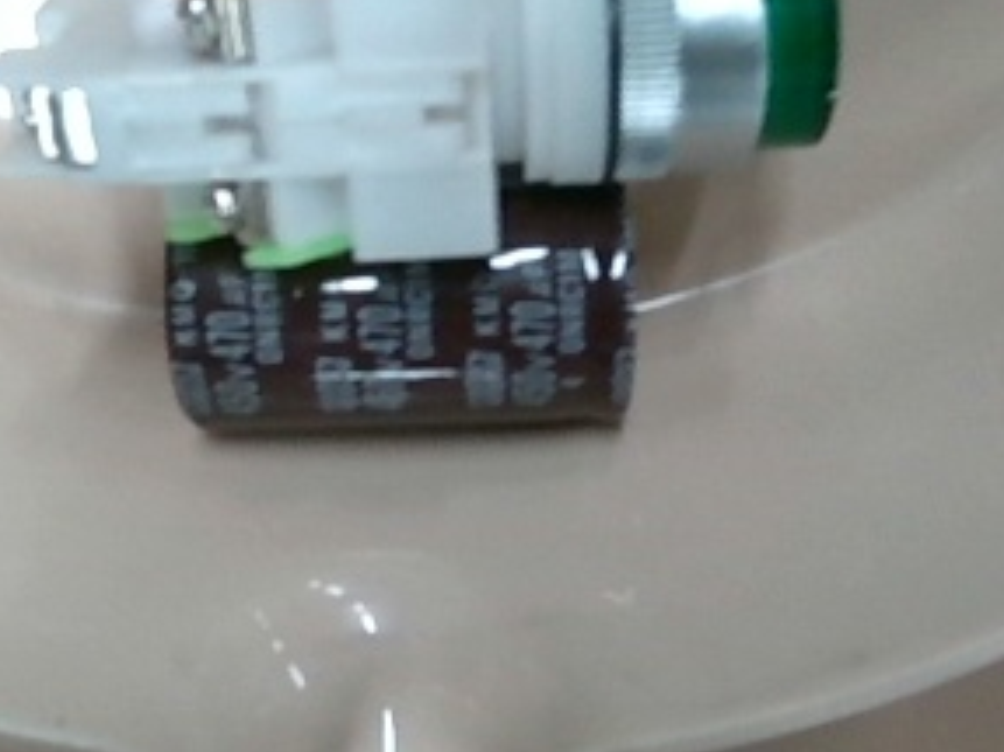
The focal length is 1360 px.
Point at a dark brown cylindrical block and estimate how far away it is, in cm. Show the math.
Location: (508, 337)
Endpoints: (165, 320), (630, 303)
Size in the image = √((630 − 165)² + (320 − 303)²) = 465 px
True size ≈ 5.2 cm
Depth = focal length × true size / size in the image = 1360 × 5.2 / 465 = 15.2 cm
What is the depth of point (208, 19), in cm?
14.6
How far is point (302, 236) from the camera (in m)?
0.148
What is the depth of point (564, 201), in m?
0.152
